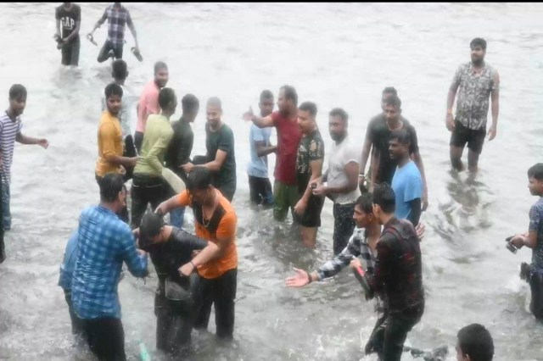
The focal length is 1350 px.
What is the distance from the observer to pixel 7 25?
36155 mm

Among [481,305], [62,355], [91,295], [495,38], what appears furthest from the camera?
[495,38]

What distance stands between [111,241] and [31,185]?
905cm

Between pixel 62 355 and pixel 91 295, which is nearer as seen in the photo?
pixel 91 295

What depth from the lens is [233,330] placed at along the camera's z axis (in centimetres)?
1191

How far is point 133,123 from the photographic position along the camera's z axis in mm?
18960

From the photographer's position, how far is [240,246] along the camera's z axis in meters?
15.4

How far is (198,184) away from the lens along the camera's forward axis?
989 centimetres

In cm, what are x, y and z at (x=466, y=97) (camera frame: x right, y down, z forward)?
(251, -107, 1744)

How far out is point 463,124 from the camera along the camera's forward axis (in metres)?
17.8

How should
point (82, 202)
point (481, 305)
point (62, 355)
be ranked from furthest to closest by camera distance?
point (82, 202)
point (481, 305)
point (62, 355)

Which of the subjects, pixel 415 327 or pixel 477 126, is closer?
pixel 415 327

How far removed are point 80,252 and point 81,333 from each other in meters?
1.90

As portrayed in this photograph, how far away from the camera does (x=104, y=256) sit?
366 inches

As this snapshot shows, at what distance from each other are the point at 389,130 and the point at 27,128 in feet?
33.4

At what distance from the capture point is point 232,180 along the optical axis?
555 inches

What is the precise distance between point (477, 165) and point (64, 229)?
258 inches

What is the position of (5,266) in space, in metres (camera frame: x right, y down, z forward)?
(-2.70, 0.88, 13.76)

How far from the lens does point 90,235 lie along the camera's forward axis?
9.25 metres

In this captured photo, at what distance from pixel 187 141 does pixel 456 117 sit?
5.64 metres

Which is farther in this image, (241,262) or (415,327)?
(241,262)

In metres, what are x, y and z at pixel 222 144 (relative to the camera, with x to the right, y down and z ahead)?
(-0.49, -0.36, 13.59)

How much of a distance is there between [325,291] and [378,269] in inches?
173
